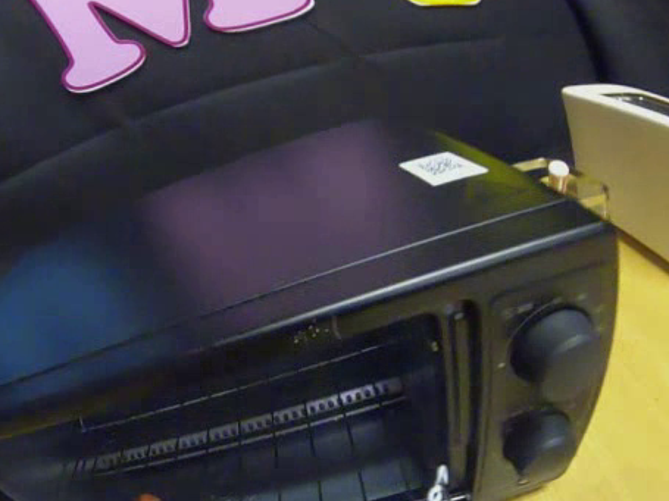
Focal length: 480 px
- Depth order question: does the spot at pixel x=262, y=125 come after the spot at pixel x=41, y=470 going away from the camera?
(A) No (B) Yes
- B
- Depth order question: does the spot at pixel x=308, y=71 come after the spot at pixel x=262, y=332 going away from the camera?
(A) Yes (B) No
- A
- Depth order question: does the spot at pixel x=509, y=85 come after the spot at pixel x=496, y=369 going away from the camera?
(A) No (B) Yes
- B
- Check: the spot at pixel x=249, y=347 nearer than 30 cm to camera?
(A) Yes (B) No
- A
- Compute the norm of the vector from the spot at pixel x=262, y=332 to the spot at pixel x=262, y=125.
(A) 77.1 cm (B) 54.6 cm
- B
